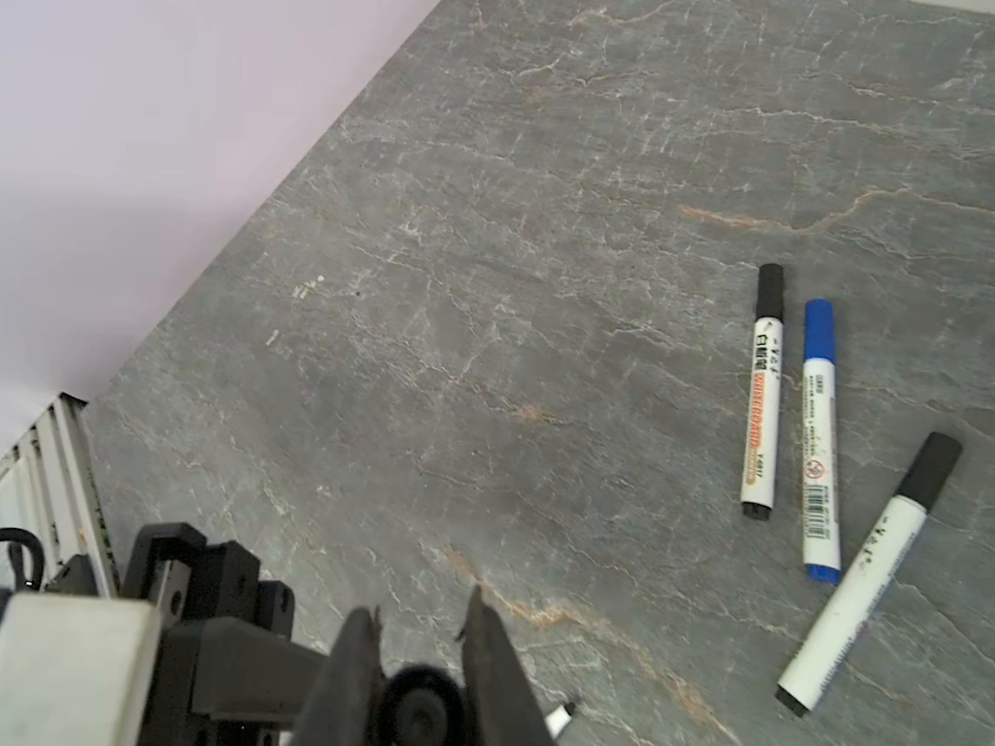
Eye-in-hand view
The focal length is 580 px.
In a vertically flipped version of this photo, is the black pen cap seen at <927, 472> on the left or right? right
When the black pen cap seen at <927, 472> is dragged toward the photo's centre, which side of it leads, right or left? left
